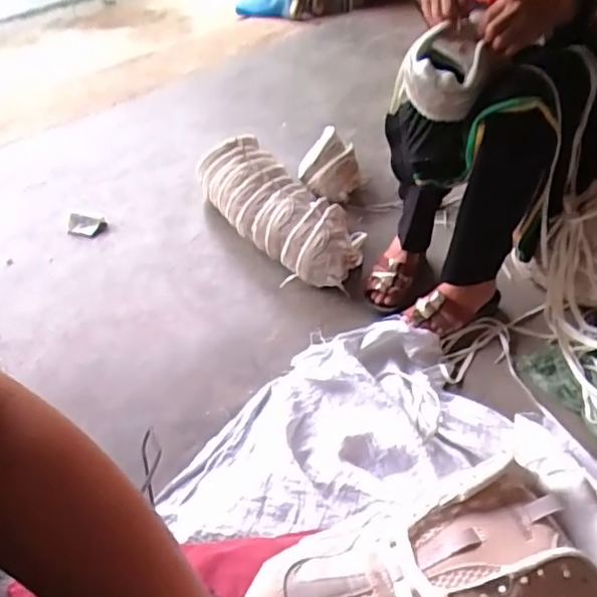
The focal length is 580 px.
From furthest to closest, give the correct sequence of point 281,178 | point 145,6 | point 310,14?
1. point 145,6
2. point 310,14
3. point 281,178

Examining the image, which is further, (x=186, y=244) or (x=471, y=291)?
(x=186, y=244)

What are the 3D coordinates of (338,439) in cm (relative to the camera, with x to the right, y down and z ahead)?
(6.4, 22.9, 94.2)

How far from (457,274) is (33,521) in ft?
2.922

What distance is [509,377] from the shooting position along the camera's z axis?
3.445 feet

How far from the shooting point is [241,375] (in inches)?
42.34

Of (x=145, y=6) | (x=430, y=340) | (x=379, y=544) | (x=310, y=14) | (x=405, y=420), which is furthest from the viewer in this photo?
(x=145, y=6)

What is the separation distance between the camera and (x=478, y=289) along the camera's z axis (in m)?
1.063

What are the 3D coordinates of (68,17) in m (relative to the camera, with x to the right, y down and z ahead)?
(-0.682, -0.834, 1.726)

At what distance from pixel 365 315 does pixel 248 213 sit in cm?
31.3

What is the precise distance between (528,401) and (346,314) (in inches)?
14.53

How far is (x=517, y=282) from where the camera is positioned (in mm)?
1171

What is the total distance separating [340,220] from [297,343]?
273 millimetres

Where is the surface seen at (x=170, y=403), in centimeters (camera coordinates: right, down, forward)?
(-22.8, 18.7, 103.4)

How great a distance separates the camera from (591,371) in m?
0.997

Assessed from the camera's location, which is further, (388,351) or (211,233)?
(211,233)

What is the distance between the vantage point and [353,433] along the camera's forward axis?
942 mm

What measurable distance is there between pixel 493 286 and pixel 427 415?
0.943 ft

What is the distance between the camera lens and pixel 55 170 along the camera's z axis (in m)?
1.366

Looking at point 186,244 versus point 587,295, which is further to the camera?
point 186,244

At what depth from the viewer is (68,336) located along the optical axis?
114.2cm

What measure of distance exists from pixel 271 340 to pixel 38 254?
536 millimetres

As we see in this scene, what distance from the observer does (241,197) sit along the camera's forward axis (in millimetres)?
1160
